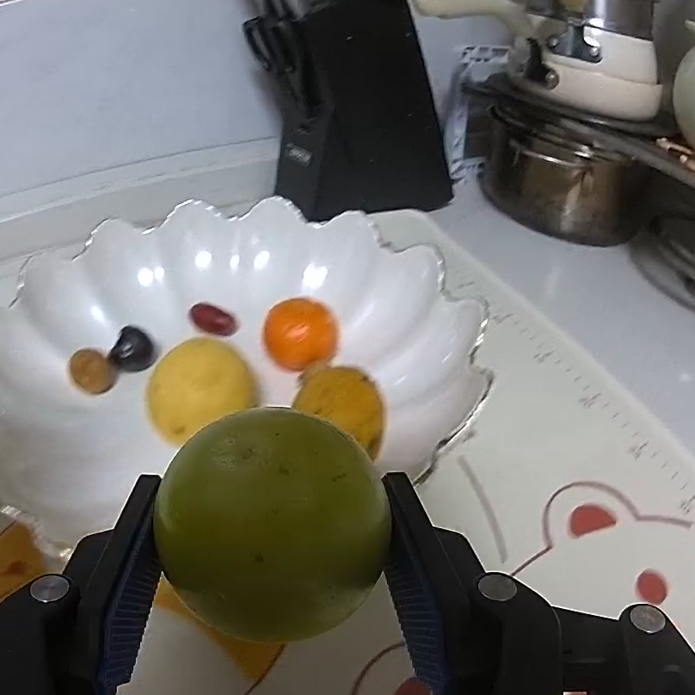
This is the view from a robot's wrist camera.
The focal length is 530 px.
| the green round fruit width, estimated | 1.7 inches. |
| more distant: the bowl or the green round fruit | The bowl. |
